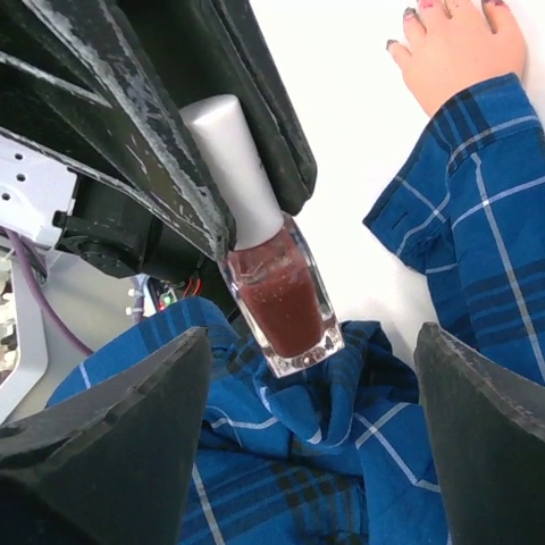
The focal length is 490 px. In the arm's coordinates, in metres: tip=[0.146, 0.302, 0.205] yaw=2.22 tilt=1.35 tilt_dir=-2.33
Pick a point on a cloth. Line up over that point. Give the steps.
Cloth: pixel (312, 474)
Where the gripper would land: (507, 409)
Offset right in the image ≈ -0.079 m
Offset up in the image ≈ -0.035 m
Image right, in the arm's axes = (cos(yaw), sin(yaw)) = (cos(2.22), sin(2.22)) = (-0.605, 0.797)
Image up, in the arm's axes = (-sin(yaw), cos(yaw)) = (-0.797, -0.605)
Move = offset right × image right + offset up × image up = -0.079 × (-0.605, 0.797) + (-0.035) × (-0.797, -0.605) = (0.076, -0.042) m
Target = tip + move = (0.146, 0.302) + (0.076, -0.042) = (0.222, 0.260) m
Length of the move = √(0.076² + (-0.042)²) = 0.087 m
Lined up already (within 0.02 m)? 0.087 ≥ 0.02, so no
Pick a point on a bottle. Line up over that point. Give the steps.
Bottle: pixel (269, 269)
Where the gripper would land: (507, 409)
Offset right in the image ≈ 0.020 m (measured in the arm's xy plane; from this camera angle, the point appears left of the landing spot)
Offset up in the image ≈ 0.001 m
Image right, in the arm's axes = (cos(yaw), sin(yaw)) = (cos(2.22), sin(2.22)) = (-0.605, 0.797)
Image up, in the arm's axes = (-sin(yaw), cos(yaw)) = (-0.797, -0.605)
Move = offset right × image right + offset up × image up = 0.020 × (-0.605, 0.797) + 0.001 × (-0.797, -0.605) = (-0.013, 0.015) m
Target = tip + move = (0.146, 0.302) + (-0.013, 0.015) = (0.133, 0.317) m
Length of the move = √((-0.013)² + 0.015²) = 0.01985 m
Lined up already (within 0.02 m)? 0.01985 < 0.02, so yes
